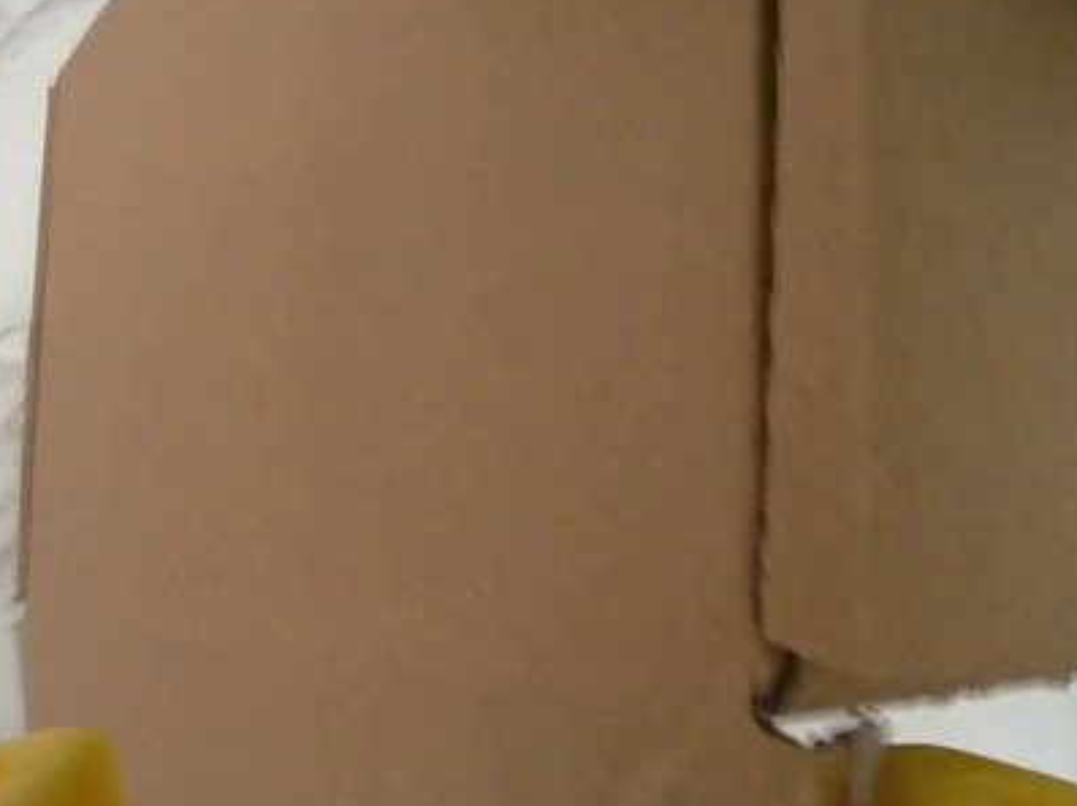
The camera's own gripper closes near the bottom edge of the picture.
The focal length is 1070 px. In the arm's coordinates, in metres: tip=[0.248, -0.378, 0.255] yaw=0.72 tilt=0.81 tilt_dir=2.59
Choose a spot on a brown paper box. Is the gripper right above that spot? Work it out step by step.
Brown paper box: pixel (429, 546)
Spot straight below the gripper: (536, 786)
Offset right in the image ≈ -0.016 m
Offset up in the image ≈ 0.027 m
Image right, in the arm's axes = (cos(yaw), sin(yaw)) = (cos(0.72), sin(0.72)) = (0.752, 0.659)
Image up, in the arm's axes = (-sin(yaw), cos(yaw)) = (-0.659, 0.752)
Move = offset right · image right + offset up · image up = -0.016 · (0.752, 0.659) + 0.027 · (-0.659, 0.752) = (-0.030, 0.010) m
Target = tip + move = (0.248, -0.378) + (-0.030, 0.010) = (0.218, -0.368) m
Length of the move = √((-0.030)² + 0.010²) = 0.032 m
Lined up (within 0.02 m)? 0.032 ≥ 0.02, so no
